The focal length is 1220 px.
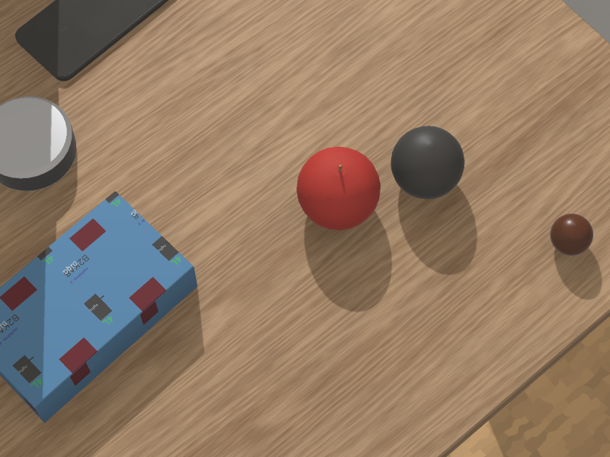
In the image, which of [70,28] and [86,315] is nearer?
[86,315]

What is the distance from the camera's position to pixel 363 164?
1074mm

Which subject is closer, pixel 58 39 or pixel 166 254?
pixel 166 254

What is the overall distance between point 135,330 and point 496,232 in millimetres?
339

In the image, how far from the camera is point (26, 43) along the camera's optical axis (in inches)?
46.66

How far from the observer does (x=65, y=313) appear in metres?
1.030

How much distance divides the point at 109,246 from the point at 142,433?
0.532 feet

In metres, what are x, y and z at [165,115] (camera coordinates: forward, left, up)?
(1.164, 0.132, 0.108)

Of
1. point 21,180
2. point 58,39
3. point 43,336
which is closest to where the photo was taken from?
point 43,336

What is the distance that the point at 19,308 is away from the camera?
1.031 metres

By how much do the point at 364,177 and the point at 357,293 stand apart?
4.15 inches

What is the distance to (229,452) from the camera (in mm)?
1031

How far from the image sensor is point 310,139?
1.156m

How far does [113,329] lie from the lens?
102.4 cm

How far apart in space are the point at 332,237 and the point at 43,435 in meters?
0.308

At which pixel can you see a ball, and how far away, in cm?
(427, 162), 107.6 cm

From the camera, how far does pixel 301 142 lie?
1154mm

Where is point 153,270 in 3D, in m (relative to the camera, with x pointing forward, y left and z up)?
(1.047, 0.130, -0.036)
